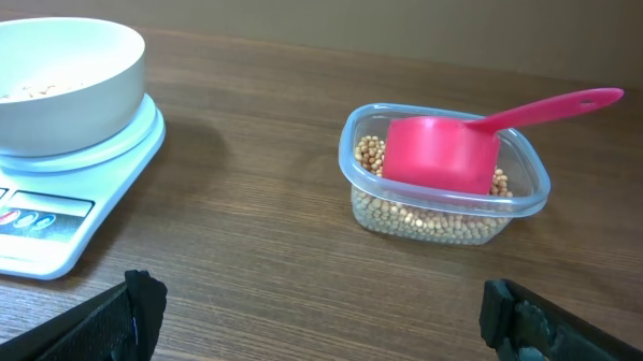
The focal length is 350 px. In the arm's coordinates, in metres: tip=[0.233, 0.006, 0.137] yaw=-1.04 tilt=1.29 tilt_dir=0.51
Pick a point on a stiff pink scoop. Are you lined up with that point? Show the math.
Stiff pink scoop: at (440, 152)
Where the gripper would land, going straight down: below the picture
Gap right in the picture ~ 0.085 m
Gap up in the picture ~ 0.143 m
Picture right, in the arm's axes = (cos(yaw), sin(yaw)) = (cos(-1.04), sin(-1.04)) = (0.506, -0.862)
Picture up, in the arm's axes = (-sin(yaw), cos(yaw)) = (0.862, 0.506)
Move = gap right * picture right + gap up * picture up = 0.085 * (0.506, -0.862) + 0.143 * (0.862, 0.506) = (0.166, -0.001) m
New position = tip + move = (0.233, 0.006) + (0.166, -0.001) = (0.399, 0.005) m
Distance to move = sqrt(0.166**2 + (-0.001)**2) = 0.166 m
Lined up (within 0.02 m)? 0.166 >= 0.02, so no
